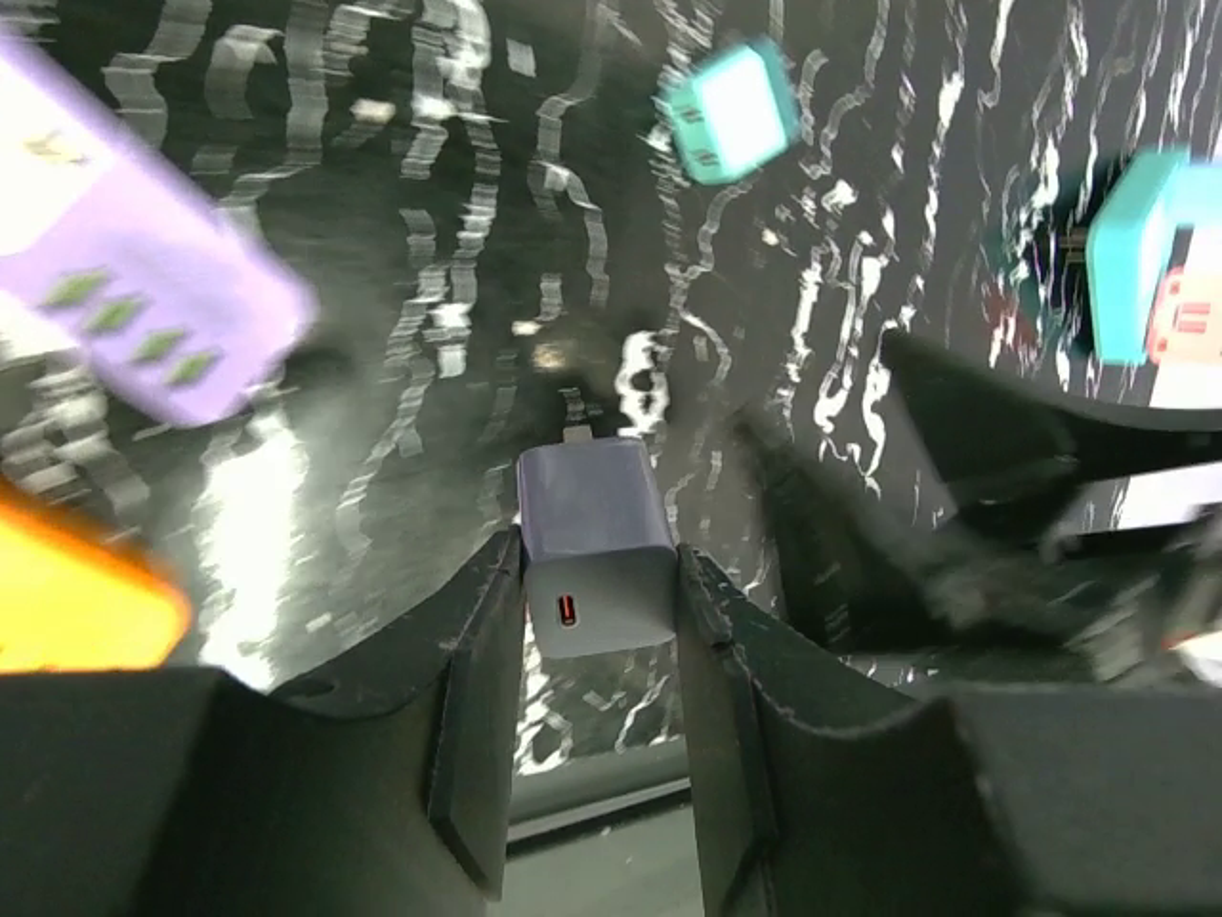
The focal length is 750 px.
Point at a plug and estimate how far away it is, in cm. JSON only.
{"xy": [589, 520], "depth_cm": 13.9}
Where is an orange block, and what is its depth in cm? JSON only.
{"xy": [67, 612], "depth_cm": 19.5}
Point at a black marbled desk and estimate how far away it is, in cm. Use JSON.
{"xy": [478, 230], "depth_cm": 26.9}
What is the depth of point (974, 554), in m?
0.199
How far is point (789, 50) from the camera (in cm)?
33.6
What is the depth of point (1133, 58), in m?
0.512
